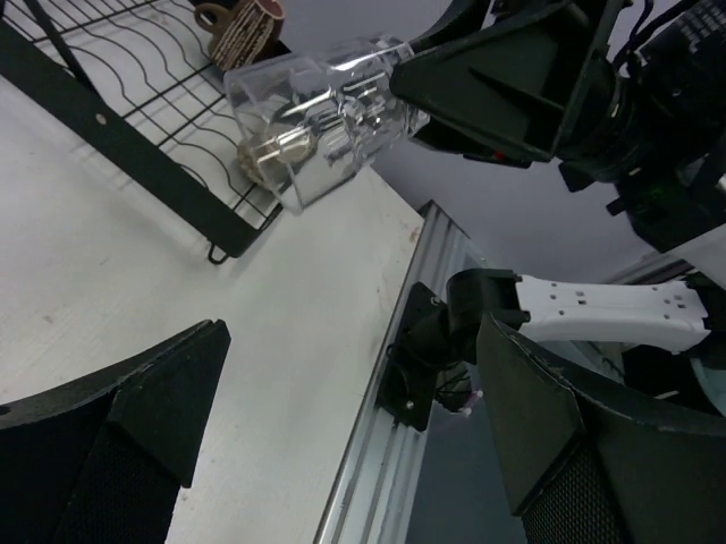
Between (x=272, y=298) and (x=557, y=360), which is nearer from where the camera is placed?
(x=557, y=360)

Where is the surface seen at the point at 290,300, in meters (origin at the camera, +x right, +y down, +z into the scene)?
(-0.083, 0.027, 0.466)

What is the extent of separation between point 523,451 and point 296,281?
1.303 ft

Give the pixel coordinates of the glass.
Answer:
(319,126)

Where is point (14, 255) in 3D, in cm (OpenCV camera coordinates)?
(-25.8, -1.4, 31.6)

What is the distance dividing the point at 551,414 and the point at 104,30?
1.827 ft

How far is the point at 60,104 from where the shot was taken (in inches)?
13.66

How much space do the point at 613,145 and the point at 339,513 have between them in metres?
0.360

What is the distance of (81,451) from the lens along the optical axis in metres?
0.078

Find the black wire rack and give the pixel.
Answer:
[137, 149]

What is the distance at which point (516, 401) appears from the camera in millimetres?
112

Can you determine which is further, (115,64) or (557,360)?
(115,64)

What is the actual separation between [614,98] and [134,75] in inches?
17.67

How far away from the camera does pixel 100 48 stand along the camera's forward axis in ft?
1.448

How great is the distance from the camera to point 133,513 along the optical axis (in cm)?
9.5

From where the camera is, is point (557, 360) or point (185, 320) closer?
point (557, 360)

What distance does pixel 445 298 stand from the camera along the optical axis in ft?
2.132

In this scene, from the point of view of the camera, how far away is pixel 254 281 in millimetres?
447

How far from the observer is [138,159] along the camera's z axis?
14.28 inches
